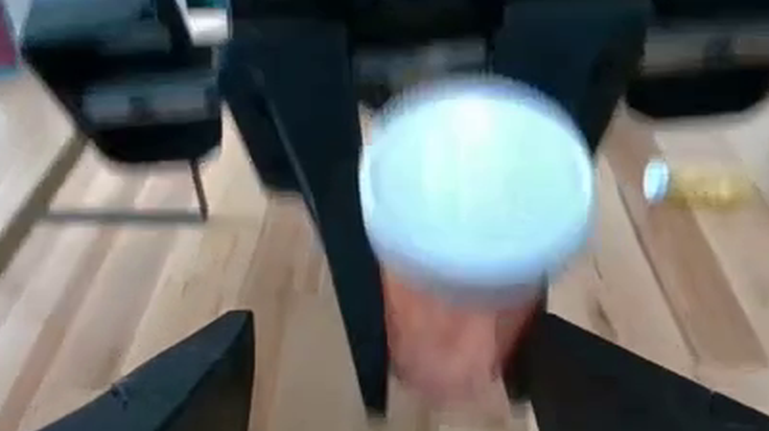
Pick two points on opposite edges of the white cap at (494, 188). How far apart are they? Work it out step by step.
Actual size ≈ 2.8 cm
Opposite edges: (362, 166), (593, 205)
Apparent size = √((593 - 362)² + (205 - 166)²) = 234 px
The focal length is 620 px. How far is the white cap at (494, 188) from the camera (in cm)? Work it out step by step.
Depth = focal length × actual size / apparent size = 620 × 2.8 / 234 = 7.4 cm
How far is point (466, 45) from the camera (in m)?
0.161
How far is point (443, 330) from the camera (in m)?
0.089
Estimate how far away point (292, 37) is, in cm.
14.9
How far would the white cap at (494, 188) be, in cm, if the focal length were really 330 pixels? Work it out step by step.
Depth = focal length × actual size / apparent size = 330 × 2.8 / 234 = 3.9 cm
